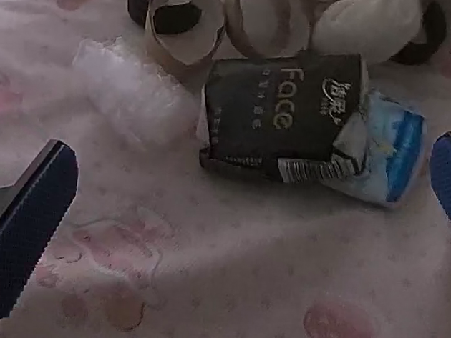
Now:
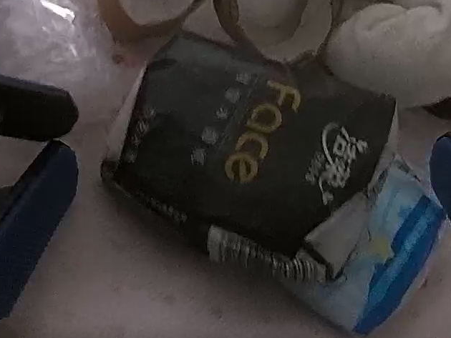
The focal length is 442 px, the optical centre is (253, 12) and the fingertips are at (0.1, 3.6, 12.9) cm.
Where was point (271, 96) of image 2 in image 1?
[286, 76]
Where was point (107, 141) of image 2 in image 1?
[198, 137]
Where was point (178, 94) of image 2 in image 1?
[231, 94]
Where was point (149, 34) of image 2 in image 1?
[197, 69]
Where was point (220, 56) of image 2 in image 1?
[247, 65]
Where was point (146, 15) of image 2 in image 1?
[189, 58]
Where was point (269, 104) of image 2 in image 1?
[286, 81]
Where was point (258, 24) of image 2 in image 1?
[262, 41]
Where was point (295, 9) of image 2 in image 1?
[282, 24]
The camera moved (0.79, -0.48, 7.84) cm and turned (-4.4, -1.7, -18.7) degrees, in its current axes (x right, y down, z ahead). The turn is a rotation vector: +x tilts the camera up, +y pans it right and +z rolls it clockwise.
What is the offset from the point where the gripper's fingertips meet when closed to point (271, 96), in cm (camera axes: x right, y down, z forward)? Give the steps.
Same point in image 1: (286, 76)
Lens distortion: small
With the camera's turn undone = (286, 76) rotated by (4.4, 1.7, 18.7) degrees = (282, 52)
Shift in y = 52 - 96 = -44 px
Pixels from centre = 52 - 12 = 40 px
Depth = (focal length * move down - pixels from centre * move ahead) / shift = (442 * (-0.48) - 40 * 7.84) / (-44) = (-212.16 - 313.6) / (-44) = -525.76 / (-44) = 11.9 cm
Right of the camera = (x - centre x) * depth / focal length = (271 - 253) * 11.9 / 442 = 0.5 cm
Down from the camera = (y - centre y) * depth / focal length = (96 - 12) * 11.9 / 442 = 2.3 cm
From the fingertips = (right, down, depth) - fingertips = (0.5, 2.3, 11.9) - (0.1, 3.6, 12.9) = (0.4, -1.3, -1.0) cm
Would the fingertips close on that exact spot? maybe
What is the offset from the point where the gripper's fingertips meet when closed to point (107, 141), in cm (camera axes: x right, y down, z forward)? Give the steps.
Same point in image 1: (198, 137)
Lens distortion: significant, but it mostly cancels in the depth
With the camera's turn undone = (198, 137) rotated by (4.4, 1.7, 18.7) degrees = (181, 80)
Shift in x = 181 - 107 = 74 px
Pixels from centre = 181 - 253 = -72 px
Depth = (focal length * move right - pixels from centre * move ahead) / shift = (442 * 0.79 - (-72) * 7.84) / 74 = (349.18 - (-564.48)) / 74 = 913.66 / 74 = 12.3 cm
Right of the camera ≈ -4.4 cm
Down from the camera ≈ 3.9 cm
From the fingertips = (right, down, depth) - fingertips = (-4.4, 3.9, 12.3) - (0.1, 3.6, 12.9) = (-4.5, 0.3, -0.6) cm
Would the fingertips close on that exact spot? maybe
